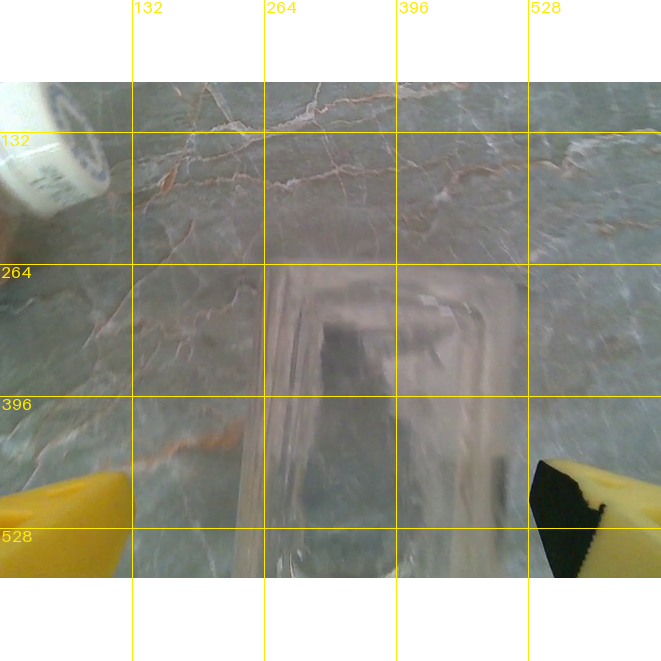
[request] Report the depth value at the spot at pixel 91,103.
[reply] Around 5.5 in.
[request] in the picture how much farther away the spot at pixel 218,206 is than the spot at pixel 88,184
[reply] Around 1.4 in.
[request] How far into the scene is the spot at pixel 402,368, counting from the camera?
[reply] Around 5.3 in.
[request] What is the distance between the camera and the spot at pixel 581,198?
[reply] Around 5.6 in.
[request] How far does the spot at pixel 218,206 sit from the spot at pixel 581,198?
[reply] Around 5.0 in.
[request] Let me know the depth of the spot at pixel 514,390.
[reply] Around 5.4 in.
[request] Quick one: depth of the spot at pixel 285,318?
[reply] Around 5.4 in.
